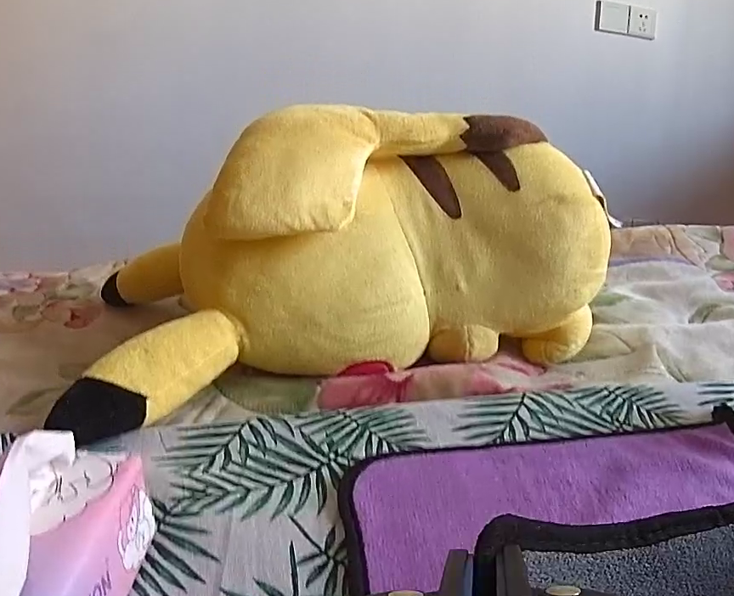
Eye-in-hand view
Say which is more distant from the camera: the large yellow plush toy seen at 398,253 or pixel 434,25. Use a full sentence.
Answer: Between the large yellow plush toy seen at 398,253 and pixel 434,25, the object deeper in the scene is pixel 434,25.
Point to a pink tissue pack, then give the depth in centimeters.
Answer: 51,552, 22.7 centimetres
quick q: pixel 276,279 farther from cam than pixel 527,483?
Answer: Yes.
